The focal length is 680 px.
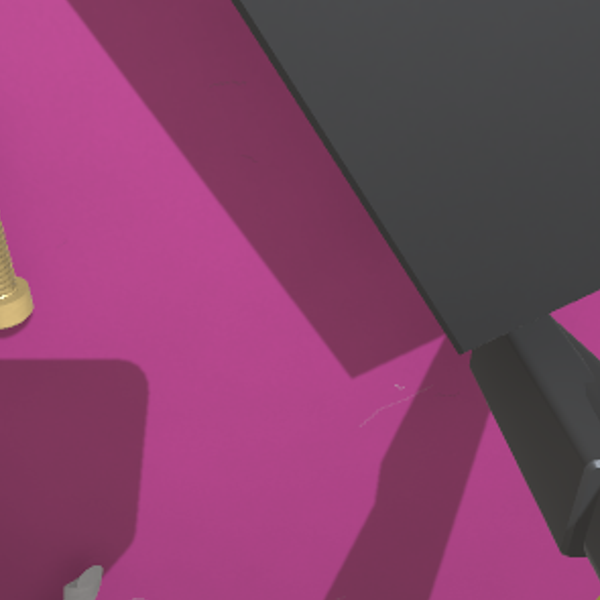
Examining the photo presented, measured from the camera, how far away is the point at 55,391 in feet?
0.370

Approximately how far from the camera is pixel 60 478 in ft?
0.410

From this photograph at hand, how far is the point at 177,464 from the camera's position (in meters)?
0.125

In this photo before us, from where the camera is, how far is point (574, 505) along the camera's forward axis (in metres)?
0.080

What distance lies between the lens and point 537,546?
0.472 ft

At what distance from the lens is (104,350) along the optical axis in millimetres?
109

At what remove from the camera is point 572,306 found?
110 mm

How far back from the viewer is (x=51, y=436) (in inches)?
4.67
